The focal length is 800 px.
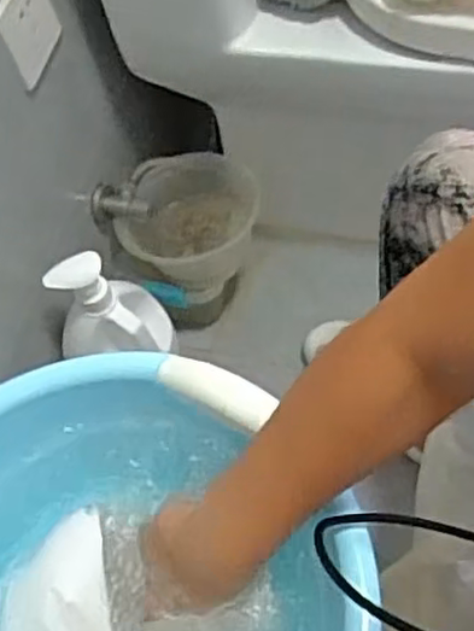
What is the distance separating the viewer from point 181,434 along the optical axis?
59.6cm

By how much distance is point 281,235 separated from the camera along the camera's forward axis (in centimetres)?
113.1

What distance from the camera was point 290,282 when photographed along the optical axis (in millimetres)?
1091

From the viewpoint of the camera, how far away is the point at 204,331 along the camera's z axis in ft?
3.674

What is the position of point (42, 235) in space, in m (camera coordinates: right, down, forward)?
(-0.218, -0.091, 0.927)

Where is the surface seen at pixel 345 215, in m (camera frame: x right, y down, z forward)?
(0.152, -0.140, 1.110)

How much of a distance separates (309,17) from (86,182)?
31.6cm

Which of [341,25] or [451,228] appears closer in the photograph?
[451,228]

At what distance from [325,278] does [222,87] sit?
0.311 meters

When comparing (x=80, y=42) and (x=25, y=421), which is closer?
(x=25, y=421)

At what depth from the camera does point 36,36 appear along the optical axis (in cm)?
76.8

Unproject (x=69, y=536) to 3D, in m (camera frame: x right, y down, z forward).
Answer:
(-0.114, 0.152, 0.570)

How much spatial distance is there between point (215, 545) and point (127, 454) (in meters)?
0.113

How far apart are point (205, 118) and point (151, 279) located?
8.34 inches

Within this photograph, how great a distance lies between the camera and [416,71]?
0.797m

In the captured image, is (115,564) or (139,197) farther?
(139,197)

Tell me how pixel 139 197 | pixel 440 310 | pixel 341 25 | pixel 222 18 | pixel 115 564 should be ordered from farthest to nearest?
pixel 139 197, pixel 222 18, pixel 341 25, pixel 115 564, pixel 440 310

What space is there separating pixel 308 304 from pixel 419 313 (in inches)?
27.78

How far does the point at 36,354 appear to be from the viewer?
95.5 cm

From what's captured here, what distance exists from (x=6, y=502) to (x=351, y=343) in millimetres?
316

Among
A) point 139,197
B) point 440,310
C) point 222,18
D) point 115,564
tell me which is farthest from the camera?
point 139,197

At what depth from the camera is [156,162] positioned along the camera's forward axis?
98.2 cm

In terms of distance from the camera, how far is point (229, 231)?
3.457ft
